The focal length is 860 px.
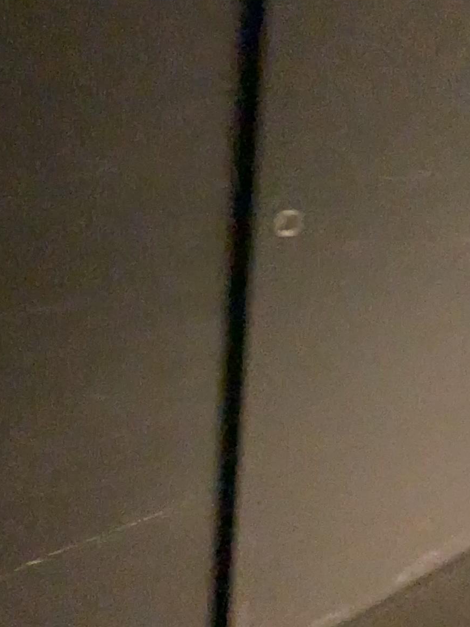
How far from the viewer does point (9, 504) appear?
1.42 meters

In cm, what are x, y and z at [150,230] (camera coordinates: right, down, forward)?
(-14, -14, 143)

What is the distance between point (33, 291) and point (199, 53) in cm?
46

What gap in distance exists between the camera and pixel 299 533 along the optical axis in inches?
75.6

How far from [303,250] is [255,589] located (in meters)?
0.77

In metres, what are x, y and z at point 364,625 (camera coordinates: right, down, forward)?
(0.32, 0.76, 2.09)

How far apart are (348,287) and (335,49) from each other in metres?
0.48

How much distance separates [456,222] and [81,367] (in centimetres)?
95

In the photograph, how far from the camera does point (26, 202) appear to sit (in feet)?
4.07

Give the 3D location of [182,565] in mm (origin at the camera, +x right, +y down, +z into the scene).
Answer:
(-106, 513, 1758)

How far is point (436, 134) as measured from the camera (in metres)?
1.78

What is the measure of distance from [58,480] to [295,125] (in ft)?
2.42

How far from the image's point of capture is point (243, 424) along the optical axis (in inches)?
66.1

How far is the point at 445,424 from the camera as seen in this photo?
2.18m

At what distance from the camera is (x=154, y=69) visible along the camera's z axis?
1336 mm

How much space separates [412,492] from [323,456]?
426mm

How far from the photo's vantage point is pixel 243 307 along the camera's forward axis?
1.57m

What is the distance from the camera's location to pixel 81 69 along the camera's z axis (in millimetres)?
1218
